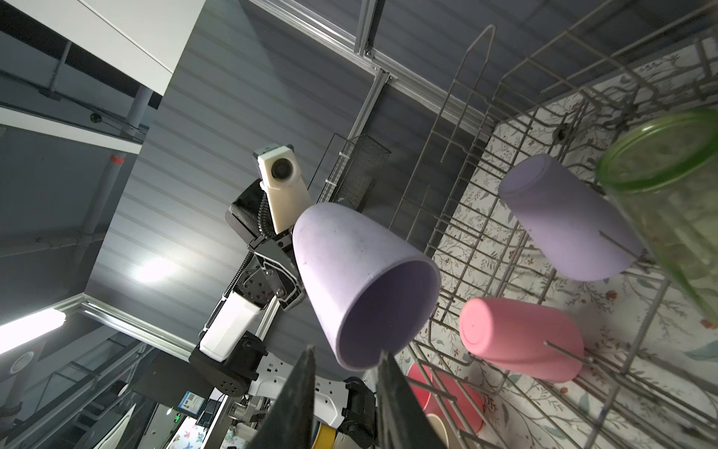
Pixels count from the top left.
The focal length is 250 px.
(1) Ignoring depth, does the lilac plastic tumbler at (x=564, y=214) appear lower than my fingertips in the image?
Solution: no
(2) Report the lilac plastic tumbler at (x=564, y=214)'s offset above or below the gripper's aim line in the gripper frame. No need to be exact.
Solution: 2 centimetres down
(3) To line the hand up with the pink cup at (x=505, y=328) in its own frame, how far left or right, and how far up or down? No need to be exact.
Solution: 17 centimetres to the right / 13 centimetres down
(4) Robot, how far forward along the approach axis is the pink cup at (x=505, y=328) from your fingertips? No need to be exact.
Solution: 13 centimetres
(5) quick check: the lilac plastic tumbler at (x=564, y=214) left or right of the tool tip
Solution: right
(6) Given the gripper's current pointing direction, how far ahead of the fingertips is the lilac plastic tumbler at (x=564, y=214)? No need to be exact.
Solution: 17 centimetres
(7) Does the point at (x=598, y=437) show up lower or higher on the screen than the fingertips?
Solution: lower
